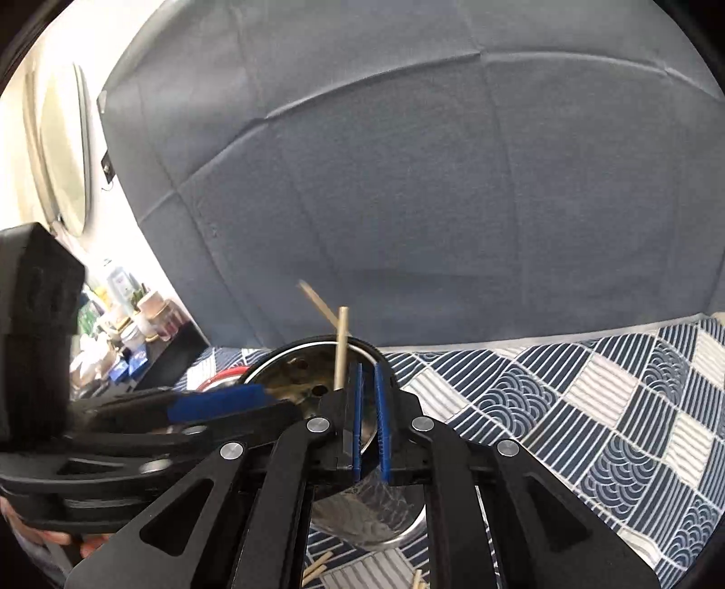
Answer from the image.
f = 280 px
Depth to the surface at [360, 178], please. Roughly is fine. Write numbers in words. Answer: twenty-four centimetres
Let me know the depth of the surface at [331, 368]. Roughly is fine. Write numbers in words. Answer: eighteen centimetres
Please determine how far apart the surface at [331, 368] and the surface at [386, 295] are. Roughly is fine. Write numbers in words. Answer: sixteen centimetres
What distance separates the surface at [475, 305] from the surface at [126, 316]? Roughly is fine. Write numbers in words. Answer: seventy-nine centimetres
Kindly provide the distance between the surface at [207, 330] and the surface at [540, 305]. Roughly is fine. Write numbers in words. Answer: fifty-eight centimetres
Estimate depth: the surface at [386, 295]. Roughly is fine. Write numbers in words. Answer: thirty-two centimetres
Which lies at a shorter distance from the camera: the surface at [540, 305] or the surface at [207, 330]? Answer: the surface at [540, 305]
